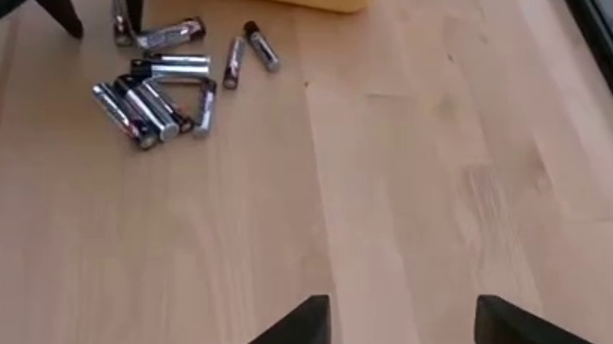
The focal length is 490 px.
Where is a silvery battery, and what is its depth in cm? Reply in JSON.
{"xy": [187, 32], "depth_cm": 34.4}
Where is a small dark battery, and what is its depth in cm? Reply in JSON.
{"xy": [257, 41], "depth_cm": 35.9}
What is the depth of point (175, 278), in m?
0.267
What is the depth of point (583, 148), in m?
0.414
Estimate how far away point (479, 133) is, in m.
0.386
